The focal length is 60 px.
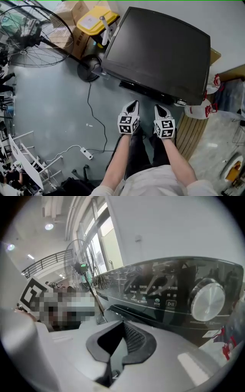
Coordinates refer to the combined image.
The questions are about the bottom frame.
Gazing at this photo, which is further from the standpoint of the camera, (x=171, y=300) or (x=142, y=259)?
(x=142, y=259)

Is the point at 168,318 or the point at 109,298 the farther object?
the point at 109,298

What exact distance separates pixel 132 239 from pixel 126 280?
0.931m

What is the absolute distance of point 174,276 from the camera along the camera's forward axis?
0.065m

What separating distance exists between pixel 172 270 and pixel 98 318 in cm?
134.4

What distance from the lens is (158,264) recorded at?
73 mm

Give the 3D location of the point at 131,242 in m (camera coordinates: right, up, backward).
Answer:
(0.112, 0.753, -0.702)

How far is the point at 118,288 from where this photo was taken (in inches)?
6.40

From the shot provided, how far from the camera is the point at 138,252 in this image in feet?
2.339

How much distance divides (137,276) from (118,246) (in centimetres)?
109.6

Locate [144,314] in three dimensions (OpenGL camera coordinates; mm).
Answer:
(52, -54, -137)

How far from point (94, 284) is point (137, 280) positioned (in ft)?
0.961

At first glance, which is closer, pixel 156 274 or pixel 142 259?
pixel 156 274

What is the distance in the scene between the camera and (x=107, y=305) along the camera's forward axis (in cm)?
30.8

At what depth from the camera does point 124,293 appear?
0.503ft

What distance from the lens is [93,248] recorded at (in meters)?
1.782

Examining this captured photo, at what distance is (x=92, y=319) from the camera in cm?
115.7
